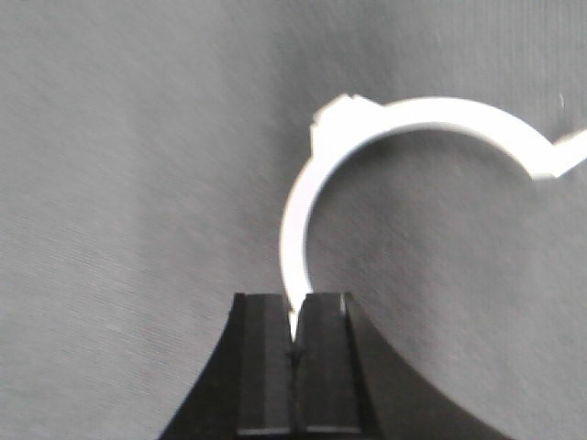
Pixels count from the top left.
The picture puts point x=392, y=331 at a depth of 0.205 m.
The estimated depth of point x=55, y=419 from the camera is 0.225 m.
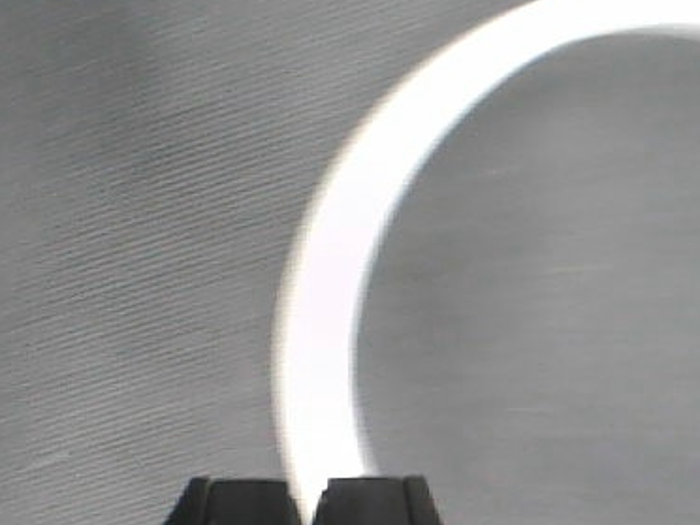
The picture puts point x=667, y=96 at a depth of 0.199 m.
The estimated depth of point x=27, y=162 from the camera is 0.199 m.
